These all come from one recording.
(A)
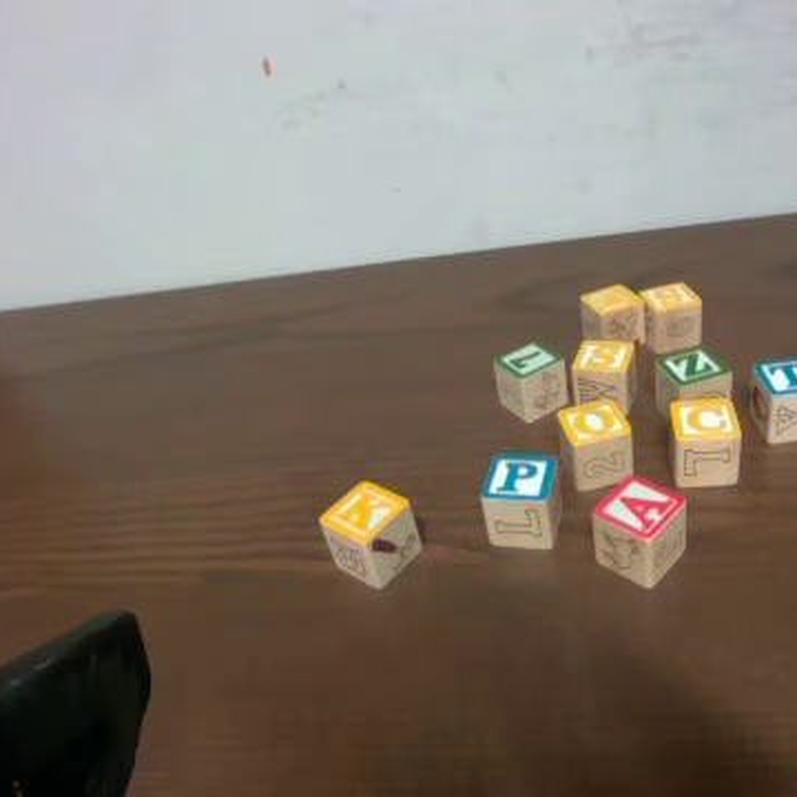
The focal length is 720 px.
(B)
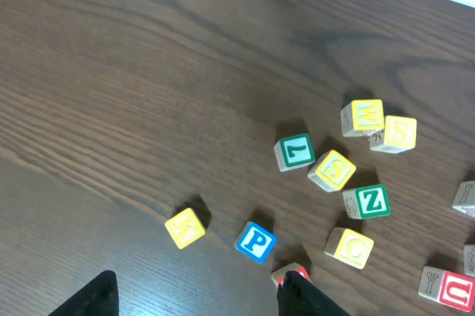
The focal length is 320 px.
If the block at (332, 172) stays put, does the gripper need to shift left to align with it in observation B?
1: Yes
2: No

2

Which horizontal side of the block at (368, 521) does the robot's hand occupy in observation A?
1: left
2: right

2

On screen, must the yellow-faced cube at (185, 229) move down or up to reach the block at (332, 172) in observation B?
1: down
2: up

2

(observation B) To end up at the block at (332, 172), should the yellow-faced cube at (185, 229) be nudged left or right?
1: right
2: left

1

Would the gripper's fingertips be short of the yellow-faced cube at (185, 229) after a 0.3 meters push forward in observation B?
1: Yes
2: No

2

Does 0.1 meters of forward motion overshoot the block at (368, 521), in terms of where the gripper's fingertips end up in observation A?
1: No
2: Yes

1

